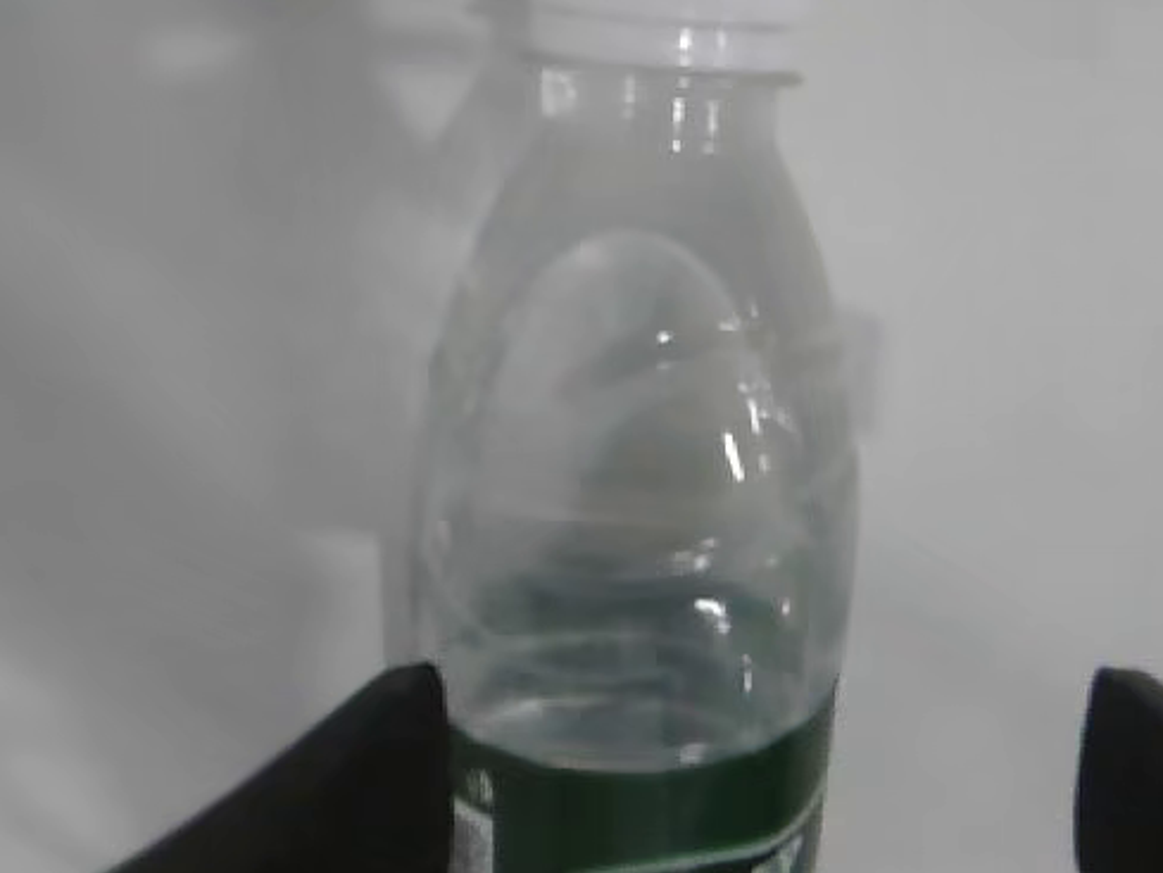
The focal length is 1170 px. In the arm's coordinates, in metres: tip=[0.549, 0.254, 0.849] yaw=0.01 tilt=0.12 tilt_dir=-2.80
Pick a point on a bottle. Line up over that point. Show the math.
Bottle: pixel (640, 465)
Spot straight below the gripper: (805, 488)
Offset right in the picture: about -0.026 m
Offset up in the picture: about 0.003 m
Picture right, in the arm's axes = (cos(yaw), sin(yaw)) = (cos(0.01), sin(0.01)) = (1.000, 0.010)
Picture up, in the arm's axes = (-sin(yaw), cos(yaw)) = (-0.010, 1.000)
Move = offset right * picture right + offset up * picture up = -0.026 * (1.000, 0.010) + 0.003 * (-0.010, 1.000) = (-0.026, 0.003) m
Target = tip + move = (0.549, 0.254) + (-0.026, 0.003) = (0.523, 0.257) m
Length of the move = sqrt((-0.026)^2 + 0.003^2) = 0.026 m
Lined up before the move (within 0.02 m)? 0.026 >= 0.02, so no
